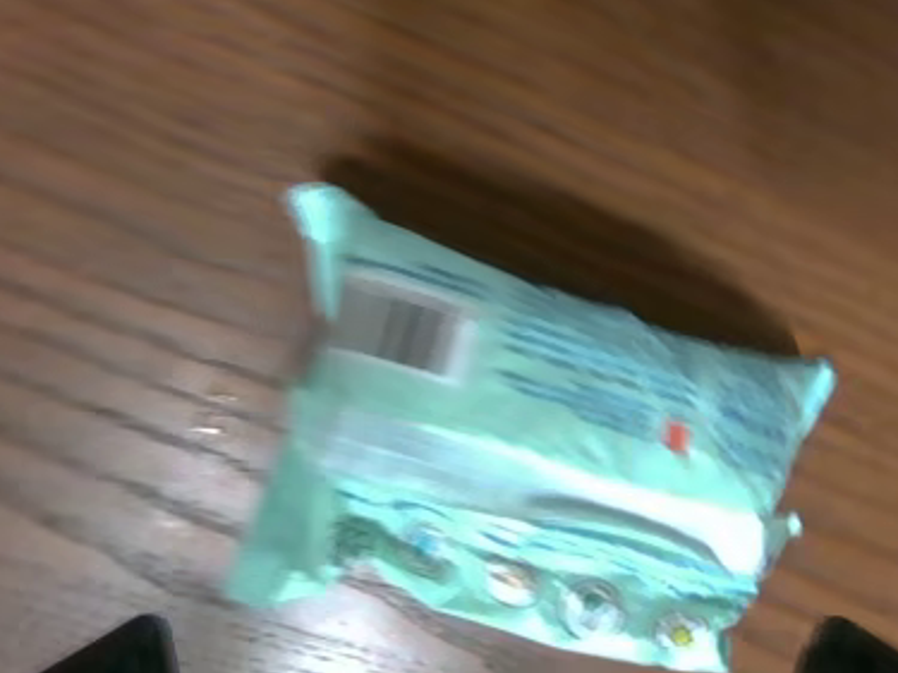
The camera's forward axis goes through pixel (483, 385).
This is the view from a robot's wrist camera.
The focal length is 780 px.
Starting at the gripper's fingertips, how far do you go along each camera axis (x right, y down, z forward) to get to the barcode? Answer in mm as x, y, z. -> (-14, -44, 46)
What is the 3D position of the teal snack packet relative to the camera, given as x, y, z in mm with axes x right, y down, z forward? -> (11, 13, 143)
